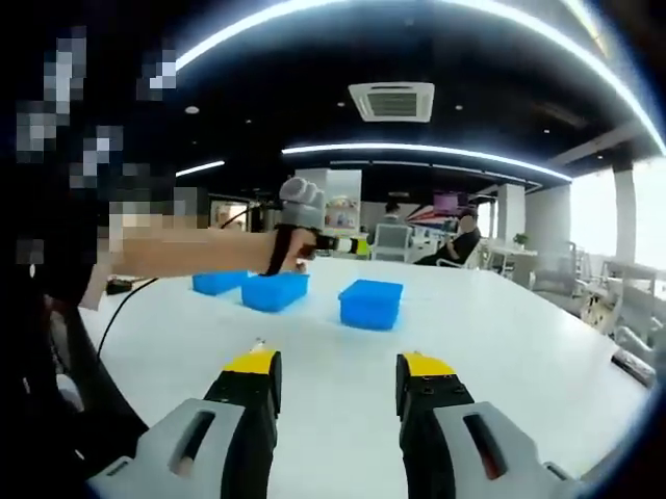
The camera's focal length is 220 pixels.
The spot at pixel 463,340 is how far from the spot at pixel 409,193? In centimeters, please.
They're about 498.6 cm apart.
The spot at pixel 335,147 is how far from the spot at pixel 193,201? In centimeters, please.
They're about 324.0 cm apart.
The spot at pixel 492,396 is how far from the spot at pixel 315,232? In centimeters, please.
They're about 35.7 cm apart.
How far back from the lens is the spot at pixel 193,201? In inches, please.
It's about 153.6 in away.
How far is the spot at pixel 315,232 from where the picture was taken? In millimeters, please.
Around 340 mm.
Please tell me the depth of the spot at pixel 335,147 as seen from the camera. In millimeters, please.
Estimated at 3861 mm.
